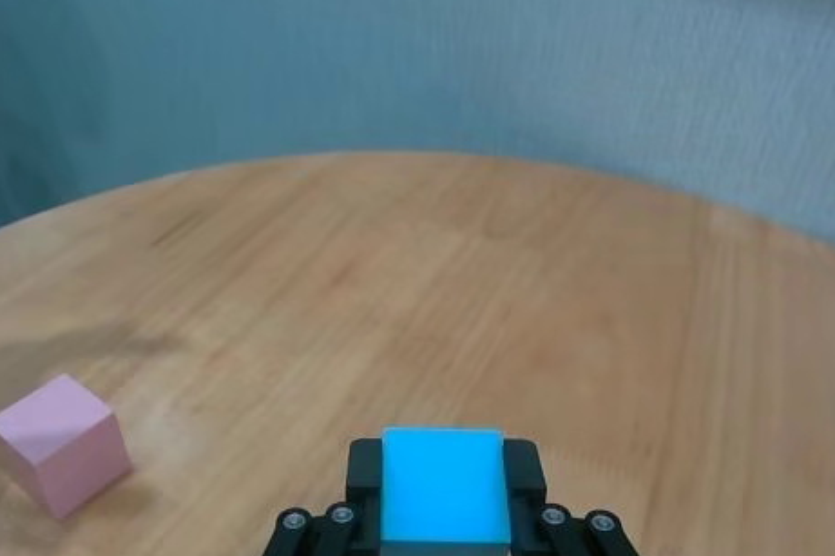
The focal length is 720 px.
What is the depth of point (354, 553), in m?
0.135
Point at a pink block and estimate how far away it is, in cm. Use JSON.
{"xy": [60, 440], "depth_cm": 23.2}
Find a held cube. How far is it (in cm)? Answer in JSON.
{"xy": [442, 491], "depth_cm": 15.4}
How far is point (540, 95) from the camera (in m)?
0.489
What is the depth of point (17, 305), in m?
0.337
